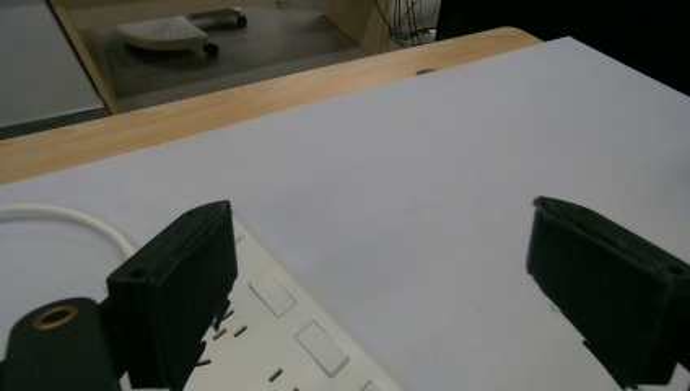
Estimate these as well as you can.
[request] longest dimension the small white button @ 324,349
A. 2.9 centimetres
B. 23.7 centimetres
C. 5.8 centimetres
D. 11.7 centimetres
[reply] A. 2.9 centimetres
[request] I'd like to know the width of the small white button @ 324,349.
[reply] 1.3 centimetres
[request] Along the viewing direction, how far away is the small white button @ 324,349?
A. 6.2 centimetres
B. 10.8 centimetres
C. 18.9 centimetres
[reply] C. 18.9 centimetres
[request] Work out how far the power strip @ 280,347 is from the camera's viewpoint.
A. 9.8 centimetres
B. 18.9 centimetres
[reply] B. 18.9 centimetres
